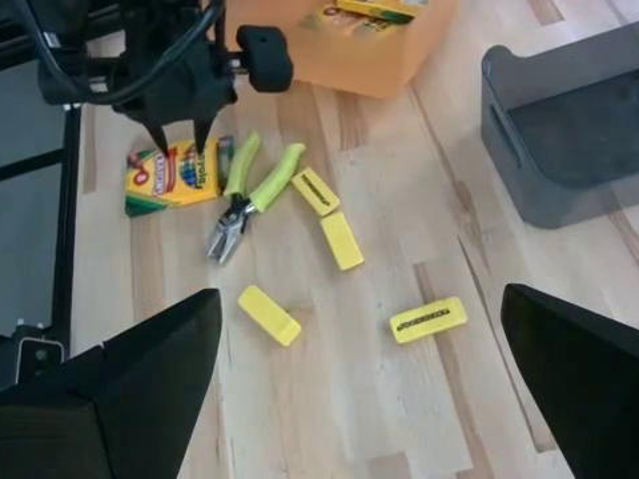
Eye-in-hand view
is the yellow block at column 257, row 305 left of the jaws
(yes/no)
yes
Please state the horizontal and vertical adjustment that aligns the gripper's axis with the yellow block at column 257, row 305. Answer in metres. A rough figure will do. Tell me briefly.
Move the gripper 0.07 metres left and 0.12 metres down.
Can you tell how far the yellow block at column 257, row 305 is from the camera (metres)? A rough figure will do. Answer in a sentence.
The yellow block at column 257, row 305 lies at roughly 0.36 metres from the camera.
